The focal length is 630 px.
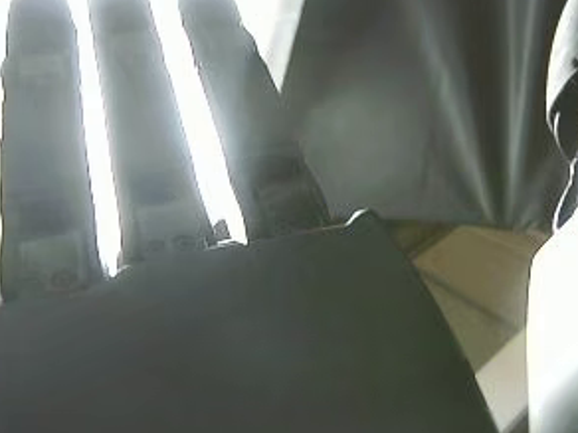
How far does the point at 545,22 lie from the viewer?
0.772 meters

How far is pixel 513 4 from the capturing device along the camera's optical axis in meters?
0.759

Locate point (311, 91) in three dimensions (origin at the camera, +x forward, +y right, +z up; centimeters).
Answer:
(93.4, 3.4, 18.6)

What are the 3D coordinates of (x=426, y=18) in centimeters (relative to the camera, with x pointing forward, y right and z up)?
(79.5, 17.7, 25.5)

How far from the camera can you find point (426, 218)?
1081 millimetres

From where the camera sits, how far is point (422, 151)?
3.174 feet

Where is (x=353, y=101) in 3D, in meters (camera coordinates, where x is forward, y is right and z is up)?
(0.928, 0.095, 0.170)

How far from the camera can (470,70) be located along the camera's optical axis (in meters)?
0.835

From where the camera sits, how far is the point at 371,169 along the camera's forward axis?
3.366ft

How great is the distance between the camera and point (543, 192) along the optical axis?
3.207 ft

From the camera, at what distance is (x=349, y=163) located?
3.369ft

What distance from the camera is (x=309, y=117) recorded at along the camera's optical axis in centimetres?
97.7
